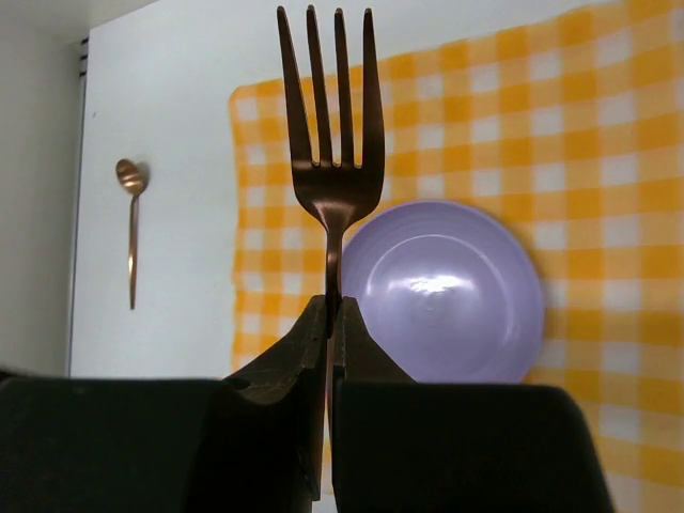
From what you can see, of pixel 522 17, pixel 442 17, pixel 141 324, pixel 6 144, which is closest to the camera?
pixel 522 17

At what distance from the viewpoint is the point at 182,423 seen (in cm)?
3.1

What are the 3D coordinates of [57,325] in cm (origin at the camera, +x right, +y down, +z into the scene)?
(-48.7, 11.9, 68.6)

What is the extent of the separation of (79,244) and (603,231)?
71.0 cm

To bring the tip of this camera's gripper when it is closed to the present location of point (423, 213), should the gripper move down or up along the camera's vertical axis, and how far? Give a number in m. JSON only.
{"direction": "up", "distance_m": 0.057}

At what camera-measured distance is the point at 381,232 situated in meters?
0.417

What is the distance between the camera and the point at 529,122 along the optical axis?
14.72 inches

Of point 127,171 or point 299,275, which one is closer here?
point 299,275

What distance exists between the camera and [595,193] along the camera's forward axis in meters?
0.345

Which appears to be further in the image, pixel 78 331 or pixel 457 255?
pixel 78 331

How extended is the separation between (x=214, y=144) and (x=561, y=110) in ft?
1.328

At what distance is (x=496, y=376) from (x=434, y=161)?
0.206 m

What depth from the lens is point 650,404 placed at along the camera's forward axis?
315 mm

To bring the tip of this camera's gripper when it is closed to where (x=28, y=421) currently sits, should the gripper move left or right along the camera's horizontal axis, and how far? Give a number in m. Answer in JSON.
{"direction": "left", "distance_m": 0.019}

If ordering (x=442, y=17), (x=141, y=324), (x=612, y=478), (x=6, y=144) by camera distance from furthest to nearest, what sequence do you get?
(x=6, y=144) → (x=141, y=324) → (x=442, y=17) → (x=612, y=478)

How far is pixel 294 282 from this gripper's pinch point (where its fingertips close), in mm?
324

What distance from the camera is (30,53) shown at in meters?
0.672

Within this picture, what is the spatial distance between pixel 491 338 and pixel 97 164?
0.629m

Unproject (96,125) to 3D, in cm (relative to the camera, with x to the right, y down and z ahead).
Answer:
(-40.4, -20.3, 65.9)

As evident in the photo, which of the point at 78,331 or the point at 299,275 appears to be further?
the point at 78,331

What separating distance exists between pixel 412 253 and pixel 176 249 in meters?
0.330

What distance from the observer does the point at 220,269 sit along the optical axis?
0.524m

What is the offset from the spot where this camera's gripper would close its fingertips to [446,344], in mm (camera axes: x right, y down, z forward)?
(94, 65, 239)

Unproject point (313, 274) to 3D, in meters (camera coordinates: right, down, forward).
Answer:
(-0.041, 0.023, 0.458)

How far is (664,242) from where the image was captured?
1.032 ft

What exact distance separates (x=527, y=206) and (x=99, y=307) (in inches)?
23.73

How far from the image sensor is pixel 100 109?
0.657 m
